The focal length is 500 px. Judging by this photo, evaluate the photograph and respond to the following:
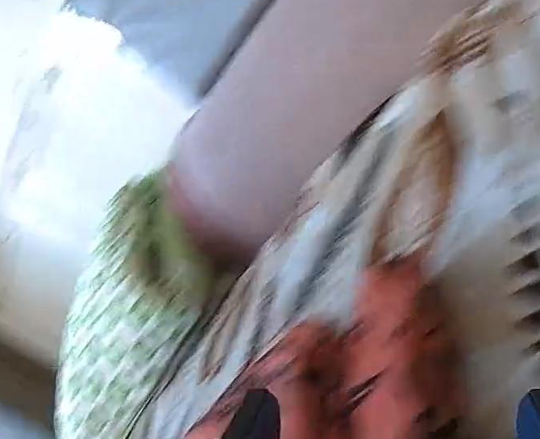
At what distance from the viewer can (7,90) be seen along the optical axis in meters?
1.059

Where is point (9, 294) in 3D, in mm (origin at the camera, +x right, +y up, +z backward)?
(-858, -211, -1436)

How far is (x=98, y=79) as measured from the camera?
3.353 feet

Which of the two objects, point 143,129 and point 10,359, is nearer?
point 143,129

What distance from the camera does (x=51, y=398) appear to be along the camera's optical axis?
4.463 ft

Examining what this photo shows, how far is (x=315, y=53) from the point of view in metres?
0.664

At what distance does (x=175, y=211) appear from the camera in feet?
3.027

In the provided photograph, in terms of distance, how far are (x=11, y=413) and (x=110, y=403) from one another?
2.355ft

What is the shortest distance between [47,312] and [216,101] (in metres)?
1.015

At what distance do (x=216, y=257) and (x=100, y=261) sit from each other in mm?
254

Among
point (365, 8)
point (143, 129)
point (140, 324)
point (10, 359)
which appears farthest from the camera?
point (10, 359)

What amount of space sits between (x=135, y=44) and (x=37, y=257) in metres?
0.768

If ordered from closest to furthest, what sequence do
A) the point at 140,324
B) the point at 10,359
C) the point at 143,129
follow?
the point at 140,324 → the point at 143,129 → the point at 10,359

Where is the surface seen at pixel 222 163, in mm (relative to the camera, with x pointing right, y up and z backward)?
(-76, 88, -786)

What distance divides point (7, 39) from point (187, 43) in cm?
52.7

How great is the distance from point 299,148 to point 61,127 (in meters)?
0.680

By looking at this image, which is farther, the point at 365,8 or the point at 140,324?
the point at 140,324

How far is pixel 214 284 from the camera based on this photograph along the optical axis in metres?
0.802

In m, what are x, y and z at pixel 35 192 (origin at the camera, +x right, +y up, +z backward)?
(-0.629, 0.081, -1.211)

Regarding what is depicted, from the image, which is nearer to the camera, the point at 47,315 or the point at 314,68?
the point at 314,68

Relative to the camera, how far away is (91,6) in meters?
0.845

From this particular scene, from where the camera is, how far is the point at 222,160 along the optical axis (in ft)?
2.583

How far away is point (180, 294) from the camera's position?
76.0 centimetres
